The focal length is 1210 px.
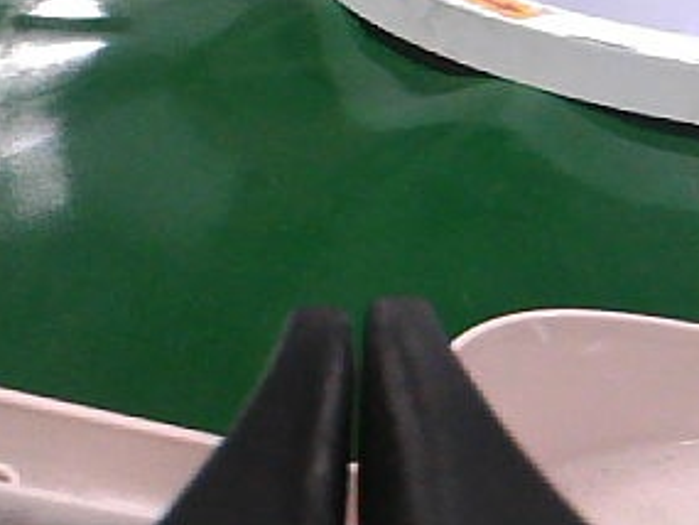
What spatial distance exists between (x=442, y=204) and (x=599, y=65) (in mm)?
134

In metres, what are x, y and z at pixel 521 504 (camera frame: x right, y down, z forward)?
(0.011, 0.016, 0.083)

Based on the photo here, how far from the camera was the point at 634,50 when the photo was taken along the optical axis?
576 mm

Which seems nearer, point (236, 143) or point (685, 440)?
point (685, 440)

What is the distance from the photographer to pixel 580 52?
1.930ft

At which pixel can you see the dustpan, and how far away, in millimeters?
(680, 501), 360 millimeters

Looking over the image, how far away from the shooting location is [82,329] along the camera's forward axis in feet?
1.379

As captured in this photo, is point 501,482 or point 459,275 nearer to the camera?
point 501,482

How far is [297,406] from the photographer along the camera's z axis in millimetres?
96

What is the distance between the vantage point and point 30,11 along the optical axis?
682 millimetres

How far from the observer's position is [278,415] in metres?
0.095

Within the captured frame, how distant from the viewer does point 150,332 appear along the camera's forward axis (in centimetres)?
42.1

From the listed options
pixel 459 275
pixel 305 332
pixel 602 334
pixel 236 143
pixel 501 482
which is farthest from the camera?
pixel 236 143

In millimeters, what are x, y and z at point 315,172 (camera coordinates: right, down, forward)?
(-15, -39, 528)

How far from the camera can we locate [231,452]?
0.292ft

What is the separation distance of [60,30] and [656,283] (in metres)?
0.361

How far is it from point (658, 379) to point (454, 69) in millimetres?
304
